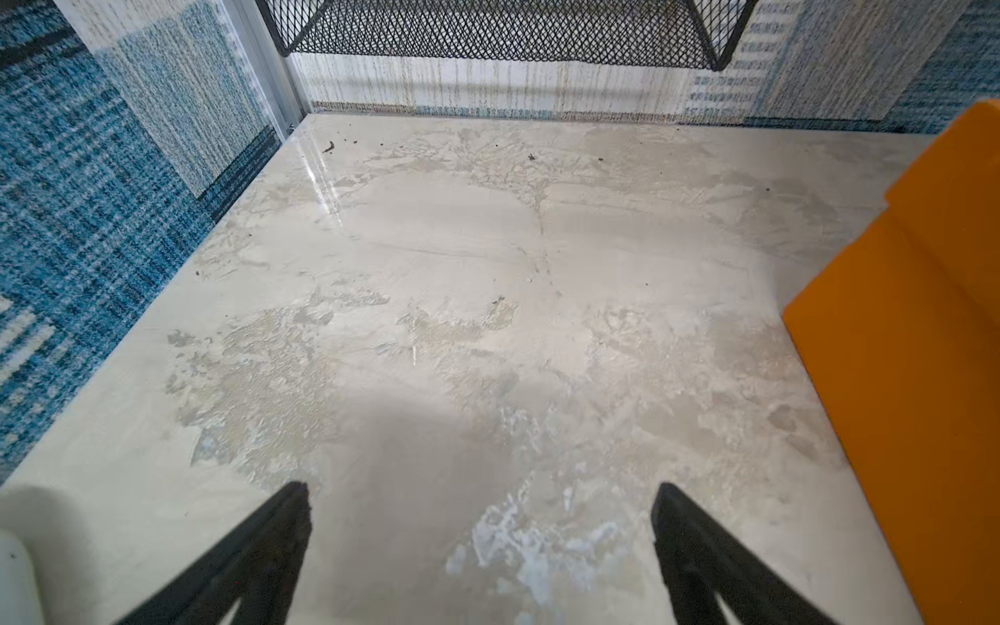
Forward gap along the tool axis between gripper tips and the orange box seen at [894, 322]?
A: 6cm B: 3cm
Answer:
A
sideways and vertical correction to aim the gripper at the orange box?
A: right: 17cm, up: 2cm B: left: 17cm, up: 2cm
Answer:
A
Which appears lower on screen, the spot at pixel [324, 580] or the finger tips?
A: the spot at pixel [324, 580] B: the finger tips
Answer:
A
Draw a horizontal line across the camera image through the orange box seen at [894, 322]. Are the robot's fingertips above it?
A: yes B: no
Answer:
B
